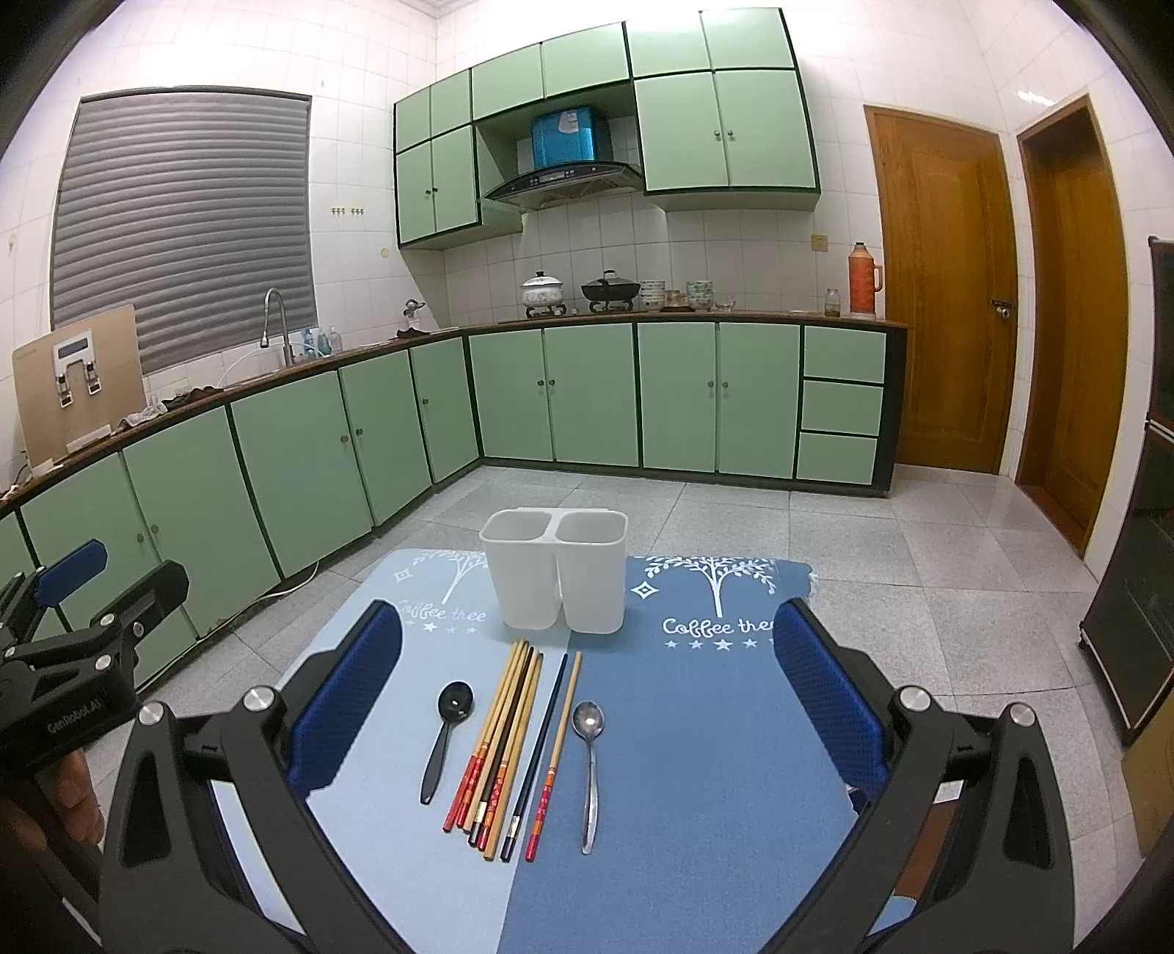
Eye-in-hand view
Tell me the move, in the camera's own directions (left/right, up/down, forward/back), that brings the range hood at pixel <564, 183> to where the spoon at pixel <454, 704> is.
0.8 cm left, then 167.0 cm down, then 148.7 cm back
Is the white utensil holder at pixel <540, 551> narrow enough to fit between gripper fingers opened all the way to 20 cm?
Yes
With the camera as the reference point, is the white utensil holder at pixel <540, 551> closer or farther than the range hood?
Closer
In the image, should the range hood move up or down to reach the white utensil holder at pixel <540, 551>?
Down
